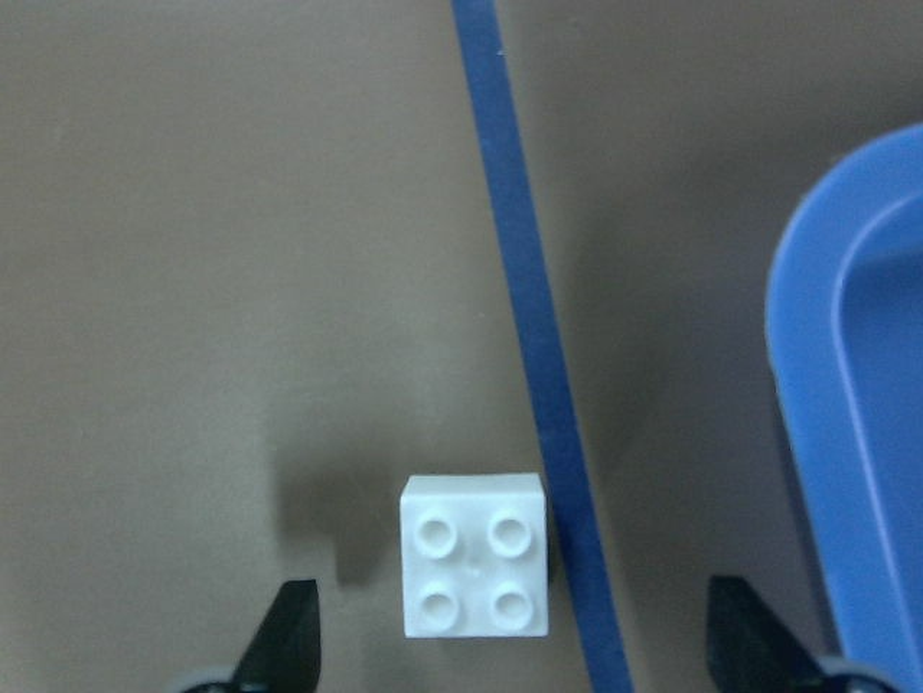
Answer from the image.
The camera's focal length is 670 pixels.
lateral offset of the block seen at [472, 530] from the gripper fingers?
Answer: left: 11 millimeters
